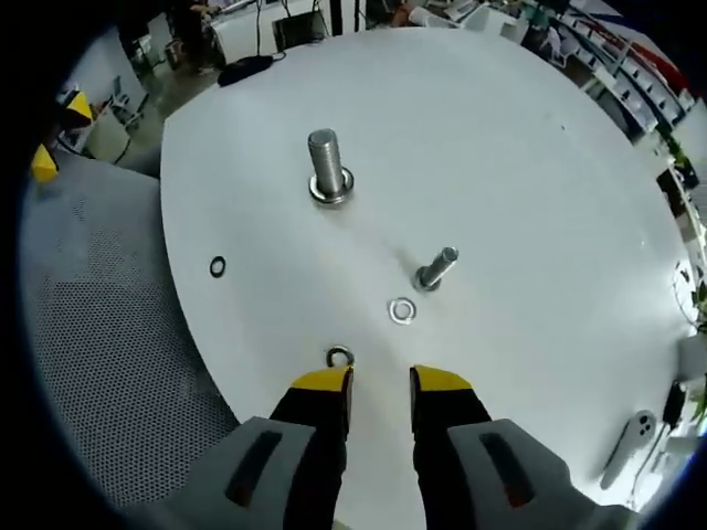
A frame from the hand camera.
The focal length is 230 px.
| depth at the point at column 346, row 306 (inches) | 6.6 |
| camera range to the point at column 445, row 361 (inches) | 6.1 |
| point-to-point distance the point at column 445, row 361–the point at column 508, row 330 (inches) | 2.4 |
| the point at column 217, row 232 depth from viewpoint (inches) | 7.2 |
